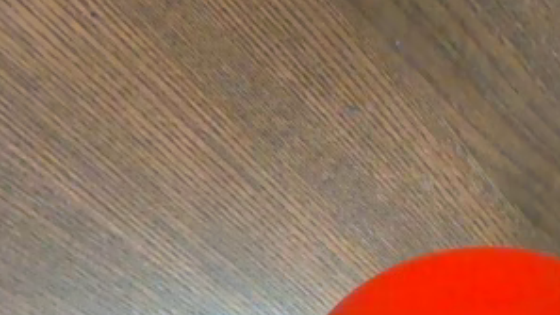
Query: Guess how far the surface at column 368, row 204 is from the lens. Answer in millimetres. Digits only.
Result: 213
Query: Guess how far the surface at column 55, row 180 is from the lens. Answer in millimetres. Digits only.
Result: 186
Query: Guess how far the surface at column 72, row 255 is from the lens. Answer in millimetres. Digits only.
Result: 193
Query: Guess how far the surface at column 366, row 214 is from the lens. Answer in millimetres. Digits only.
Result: 214
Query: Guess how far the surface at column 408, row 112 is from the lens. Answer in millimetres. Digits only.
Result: 207
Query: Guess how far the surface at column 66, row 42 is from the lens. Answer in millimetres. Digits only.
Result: 176
